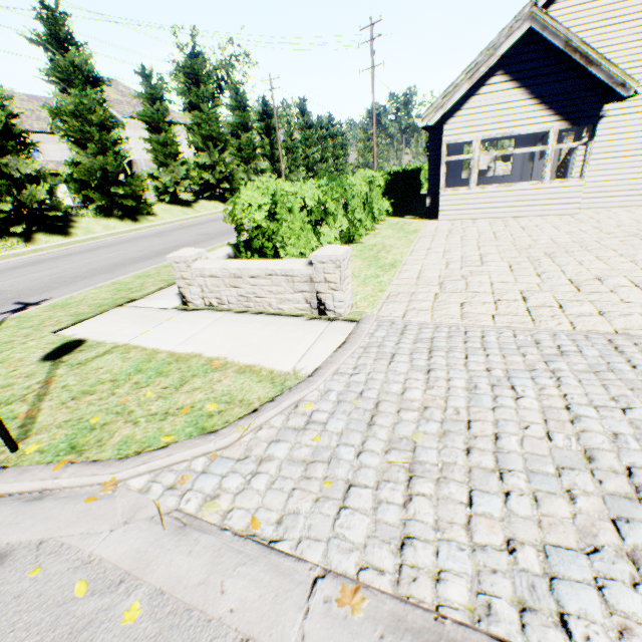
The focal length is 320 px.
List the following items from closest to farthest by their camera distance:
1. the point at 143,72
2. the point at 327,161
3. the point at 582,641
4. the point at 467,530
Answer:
1. the point at 582,641
2. the point at 467,530
3. the point at 143,72
4. the point at 327,161

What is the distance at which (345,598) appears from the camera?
5.07 ft

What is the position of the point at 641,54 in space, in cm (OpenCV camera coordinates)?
(905, -752, 906)

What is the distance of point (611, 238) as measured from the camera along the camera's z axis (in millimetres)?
7207

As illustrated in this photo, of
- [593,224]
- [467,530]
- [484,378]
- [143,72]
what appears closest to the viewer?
[467,530]

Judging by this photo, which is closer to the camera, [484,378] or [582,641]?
[582,641]

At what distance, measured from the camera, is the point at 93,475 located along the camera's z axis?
2293 mm

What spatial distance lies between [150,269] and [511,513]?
9.01 m

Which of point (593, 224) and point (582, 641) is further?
point (593, 224)

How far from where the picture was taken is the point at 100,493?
215 centimetres

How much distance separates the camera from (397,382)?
9.88 feet

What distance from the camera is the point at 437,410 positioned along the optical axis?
2.62m

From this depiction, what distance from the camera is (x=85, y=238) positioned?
17.3 metres

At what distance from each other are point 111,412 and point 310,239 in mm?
4337

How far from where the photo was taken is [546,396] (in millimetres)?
2631

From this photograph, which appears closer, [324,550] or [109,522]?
[324,550]

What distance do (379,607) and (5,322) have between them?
23.8 ft

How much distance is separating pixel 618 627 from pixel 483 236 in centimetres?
873

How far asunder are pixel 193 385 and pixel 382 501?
7.00 feet

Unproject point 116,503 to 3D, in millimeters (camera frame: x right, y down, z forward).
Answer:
(-1377, 1229, 2166)

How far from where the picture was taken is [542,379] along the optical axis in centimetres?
285

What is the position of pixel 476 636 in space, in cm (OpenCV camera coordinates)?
(67, 136, 138)

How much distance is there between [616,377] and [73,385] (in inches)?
208
